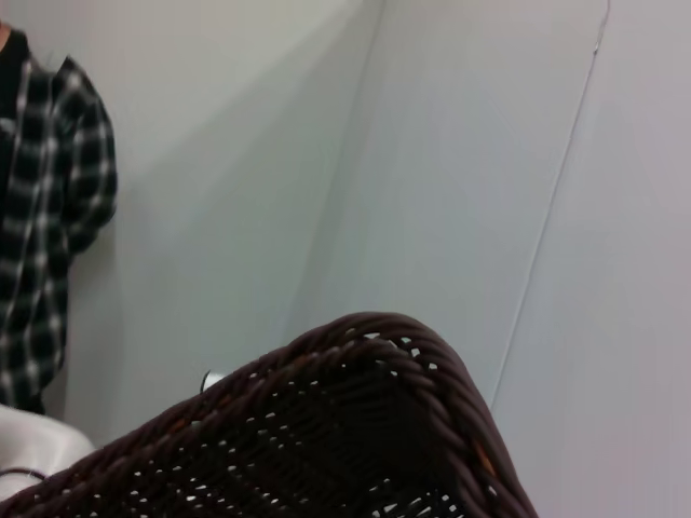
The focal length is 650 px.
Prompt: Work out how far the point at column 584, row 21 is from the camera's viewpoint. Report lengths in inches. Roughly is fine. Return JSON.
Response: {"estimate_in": 28}

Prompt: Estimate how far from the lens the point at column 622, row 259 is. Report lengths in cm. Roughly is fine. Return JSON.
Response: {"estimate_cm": 59}

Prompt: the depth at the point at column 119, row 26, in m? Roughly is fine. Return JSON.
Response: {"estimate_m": 0.94}

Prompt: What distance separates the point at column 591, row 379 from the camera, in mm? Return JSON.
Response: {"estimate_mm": 586}

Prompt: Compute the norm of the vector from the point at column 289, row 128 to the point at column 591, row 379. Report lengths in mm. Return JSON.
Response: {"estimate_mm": 644}

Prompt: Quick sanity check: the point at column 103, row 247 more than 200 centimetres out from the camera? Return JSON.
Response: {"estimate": false}

